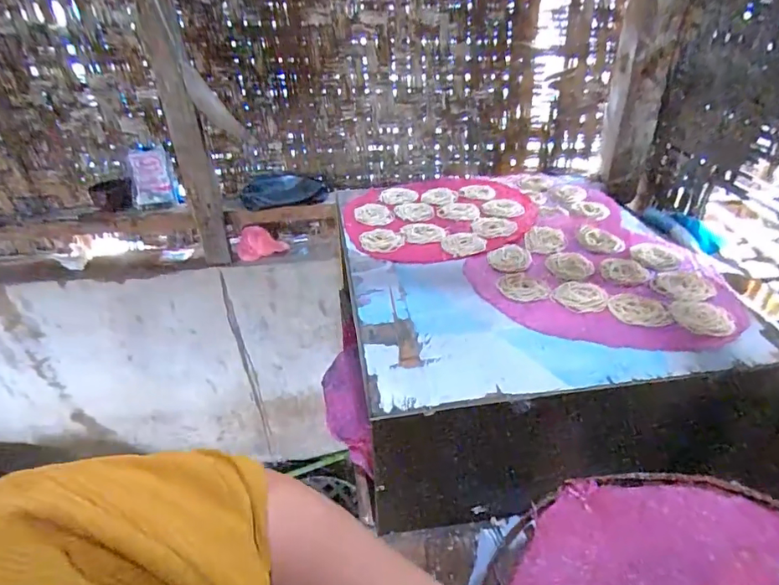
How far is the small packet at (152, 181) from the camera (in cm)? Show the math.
Opposite edges: (147, 149), (156, 206)
Physical size ≈ 13.6 cm
Size in the image = √((156 − 147)² + (206 − 149)²) = 58 px
Focal length ≈ 480 px
Distance from the camera = focal length × physical size ÷ size in the image = 480 × 13.6 ÷ 58 = 112.6 cm
